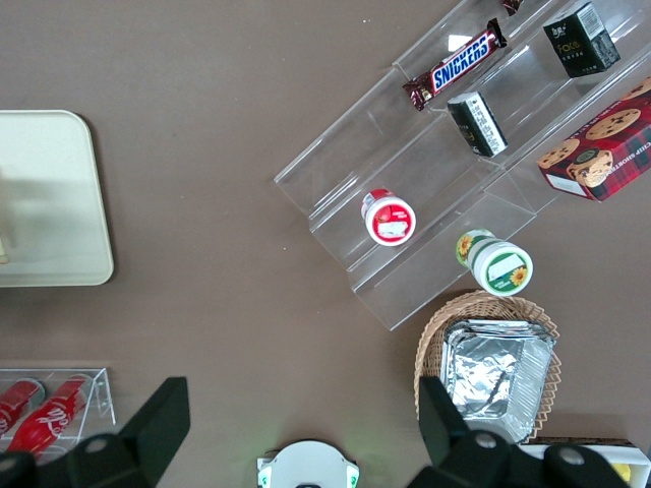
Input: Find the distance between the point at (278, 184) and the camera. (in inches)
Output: Roughly 23.3 in
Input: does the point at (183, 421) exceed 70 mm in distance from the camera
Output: Yes
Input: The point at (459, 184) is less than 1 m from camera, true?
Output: Yes
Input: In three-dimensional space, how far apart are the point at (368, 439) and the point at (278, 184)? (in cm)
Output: Roughly 49.2 cm
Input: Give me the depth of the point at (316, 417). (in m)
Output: Roughly 0.722 m
